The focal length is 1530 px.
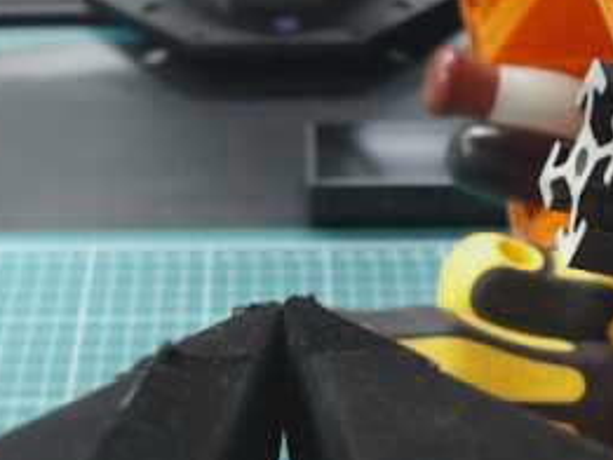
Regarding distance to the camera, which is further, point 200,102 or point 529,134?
point 200,102

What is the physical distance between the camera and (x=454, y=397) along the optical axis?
0.116 metres

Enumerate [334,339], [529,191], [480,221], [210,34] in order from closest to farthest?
1. [334,339]
2. [529,191]
3. [480,221]
4. [210,34]

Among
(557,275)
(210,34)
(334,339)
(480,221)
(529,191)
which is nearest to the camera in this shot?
(334,339)

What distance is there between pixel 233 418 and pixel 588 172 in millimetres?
95

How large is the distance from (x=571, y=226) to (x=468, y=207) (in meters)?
0.445

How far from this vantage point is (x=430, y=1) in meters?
0.758

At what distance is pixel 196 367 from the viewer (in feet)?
0.393

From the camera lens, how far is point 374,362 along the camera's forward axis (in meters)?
0.125

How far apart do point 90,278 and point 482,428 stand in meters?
0.513

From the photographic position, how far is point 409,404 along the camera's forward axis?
0.112 meters

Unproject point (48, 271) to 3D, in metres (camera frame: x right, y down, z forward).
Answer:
(-0.105, 0.017, 0.615)

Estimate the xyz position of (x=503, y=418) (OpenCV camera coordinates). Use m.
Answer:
(0.014, 0.014, 0.110)

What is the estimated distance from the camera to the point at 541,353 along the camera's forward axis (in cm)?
30.8

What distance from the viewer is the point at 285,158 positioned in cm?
68.3

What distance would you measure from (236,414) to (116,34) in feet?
2.226

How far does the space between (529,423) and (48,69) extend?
658 mm

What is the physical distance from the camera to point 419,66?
74.9cm

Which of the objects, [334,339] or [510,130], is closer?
[334,339]

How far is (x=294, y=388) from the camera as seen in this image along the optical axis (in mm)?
136

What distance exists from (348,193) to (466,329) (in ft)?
1.086

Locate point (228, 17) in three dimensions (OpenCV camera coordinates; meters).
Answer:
(-0.038, -0.103, 0.744)
